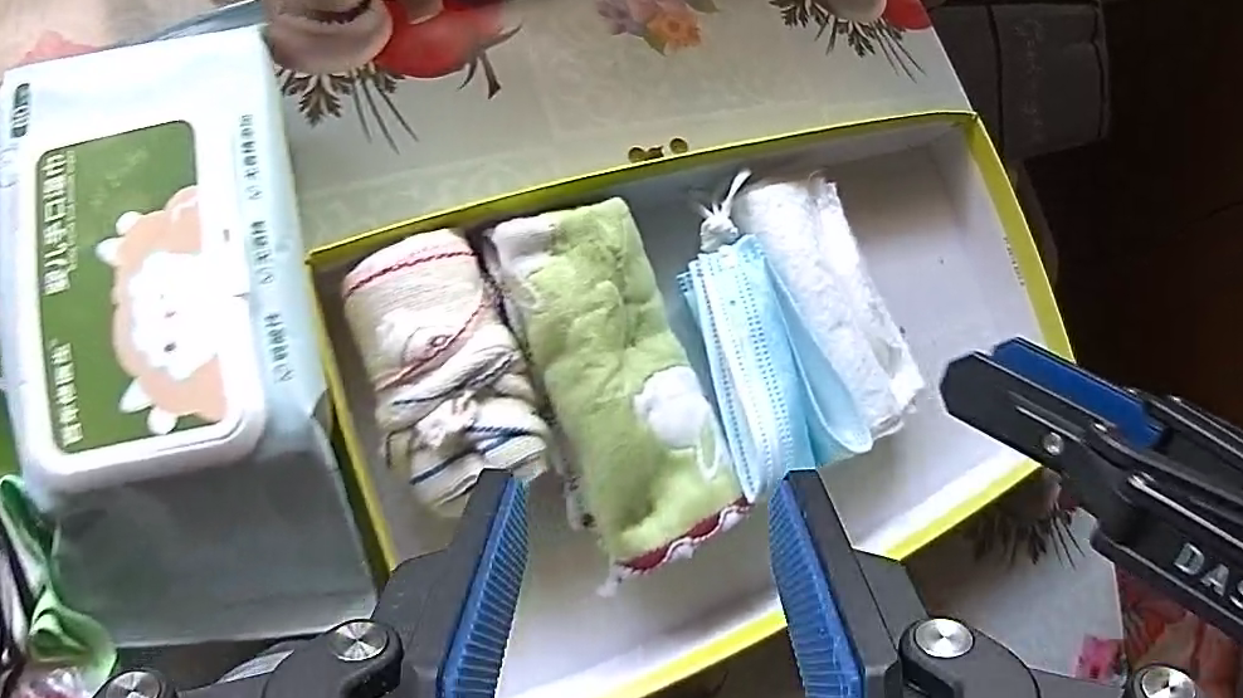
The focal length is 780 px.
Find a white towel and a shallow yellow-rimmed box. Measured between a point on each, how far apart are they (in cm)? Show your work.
White towel: pixel (797, 220), depth ~ 27.4 cm
Shallow yellow-rimmed box: pixel (930, 204), depth ~ 33.6 cm
Gap in the image plane ~ 7.8 cm
Depth gap = 33.6 - 27.4 = 6.2 cm
Total distance = sqrt(gap in the image plane**2 + depth gap**2) = sqrt(7.8**2 + 6.2**2) = 10.0 cm
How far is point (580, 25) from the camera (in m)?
0.30
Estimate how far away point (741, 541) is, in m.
0.26
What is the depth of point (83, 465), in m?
0.14
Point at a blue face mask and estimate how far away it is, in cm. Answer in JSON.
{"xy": [789, 414], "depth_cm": 23.7}
